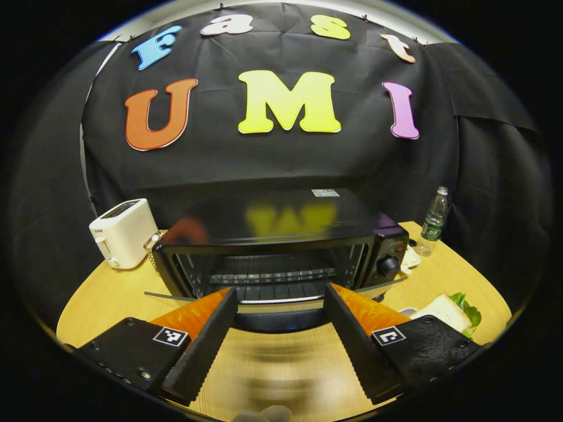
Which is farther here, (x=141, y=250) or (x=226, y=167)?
(x=226, y=167)

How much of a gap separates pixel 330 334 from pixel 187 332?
0.24 m

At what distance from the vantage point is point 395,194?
24.34 inches

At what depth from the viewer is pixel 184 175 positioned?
0.52 m

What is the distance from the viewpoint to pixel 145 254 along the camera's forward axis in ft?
1.31

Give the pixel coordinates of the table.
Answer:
(102,296)

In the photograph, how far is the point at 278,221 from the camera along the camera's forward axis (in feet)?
0.74

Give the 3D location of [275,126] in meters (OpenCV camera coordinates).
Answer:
(-0.017, -0.287, 0.505)

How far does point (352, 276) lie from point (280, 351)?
167mm

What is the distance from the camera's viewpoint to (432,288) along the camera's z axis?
268 millimetres

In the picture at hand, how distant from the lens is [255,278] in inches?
12.17

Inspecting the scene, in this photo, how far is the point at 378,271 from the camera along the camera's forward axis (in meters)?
0.20

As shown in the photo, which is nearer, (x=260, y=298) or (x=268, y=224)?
(x=268, y=224)

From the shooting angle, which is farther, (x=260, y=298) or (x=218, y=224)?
(x=260, y=298)

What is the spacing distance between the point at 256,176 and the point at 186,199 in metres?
0.24

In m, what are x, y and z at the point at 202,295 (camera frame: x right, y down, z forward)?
(-0.126, 0.151, 0.249)

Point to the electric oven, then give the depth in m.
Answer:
(285, 240), 0.182 m

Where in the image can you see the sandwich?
(446, 310)

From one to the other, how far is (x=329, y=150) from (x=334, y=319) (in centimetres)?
53.9

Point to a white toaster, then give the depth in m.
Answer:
[123,232], 0.321 m

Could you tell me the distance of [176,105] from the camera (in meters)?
0.44
